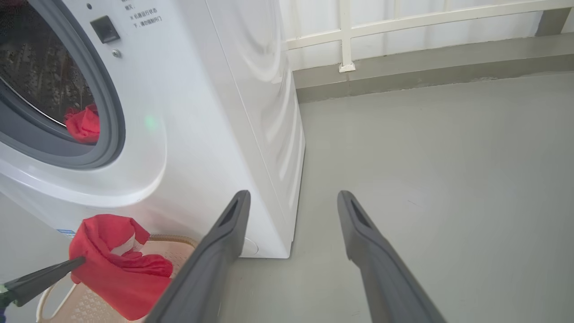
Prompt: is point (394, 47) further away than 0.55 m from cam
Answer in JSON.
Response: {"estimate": true}

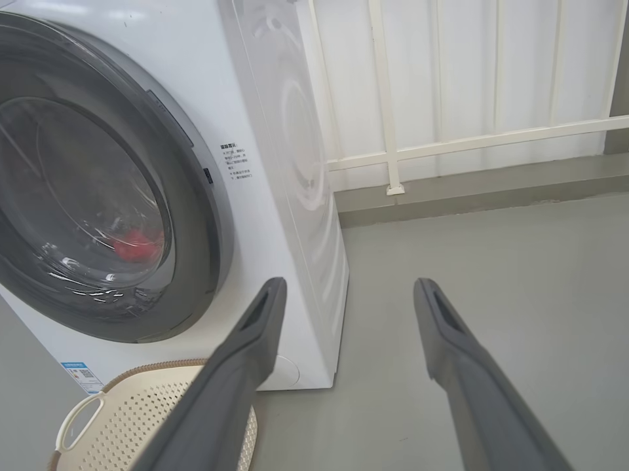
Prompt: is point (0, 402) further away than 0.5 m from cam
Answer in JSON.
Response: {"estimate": true}

